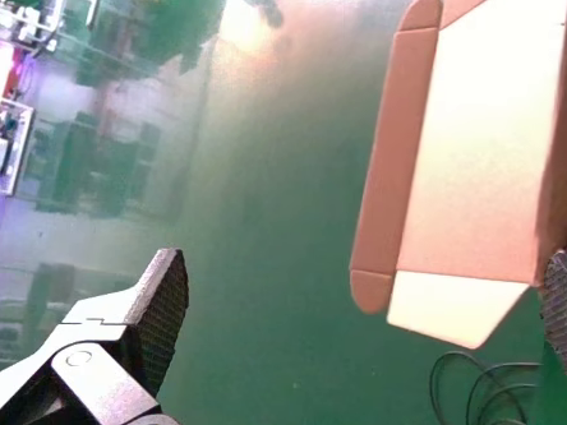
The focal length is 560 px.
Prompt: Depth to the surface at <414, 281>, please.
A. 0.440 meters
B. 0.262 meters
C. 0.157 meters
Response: A.

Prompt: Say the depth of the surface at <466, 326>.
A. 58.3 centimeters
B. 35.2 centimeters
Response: B.

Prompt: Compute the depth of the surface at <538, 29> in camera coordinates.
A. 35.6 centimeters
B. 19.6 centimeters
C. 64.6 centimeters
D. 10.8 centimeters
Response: A.

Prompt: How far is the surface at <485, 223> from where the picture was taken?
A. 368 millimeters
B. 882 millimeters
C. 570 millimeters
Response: A.

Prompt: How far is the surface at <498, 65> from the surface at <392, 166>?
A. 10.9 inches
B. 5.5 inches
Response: B.

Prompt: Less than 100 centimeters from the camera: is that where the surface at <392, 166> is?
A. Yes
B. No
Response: A.

